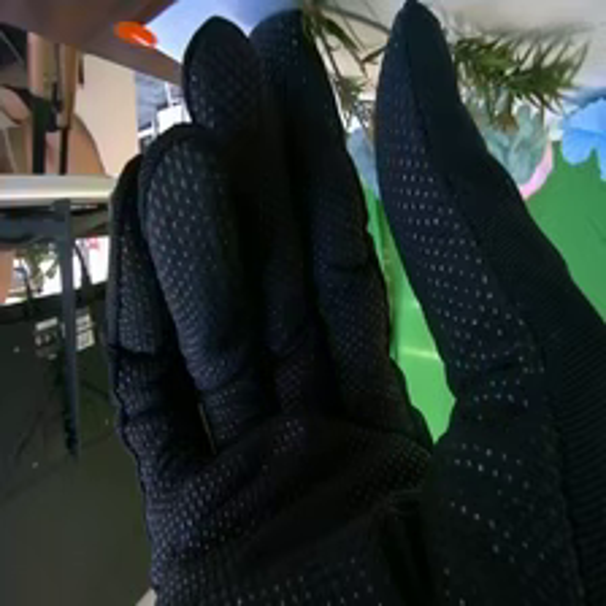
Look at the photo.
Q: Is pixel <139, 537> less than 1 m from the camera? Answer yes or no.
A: yes
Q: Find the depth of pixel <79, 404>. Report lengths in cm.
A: 53.5 cm
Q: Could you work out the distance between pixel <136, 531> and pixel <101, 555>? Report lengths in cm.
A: 5.8 cm
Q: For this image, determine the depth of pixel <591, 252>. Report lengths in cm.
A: 66.3 cm
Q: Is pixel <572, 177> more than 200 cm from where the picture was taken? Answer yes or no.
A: no
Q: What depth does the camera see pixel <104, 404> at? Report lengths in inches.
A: 22.0 in
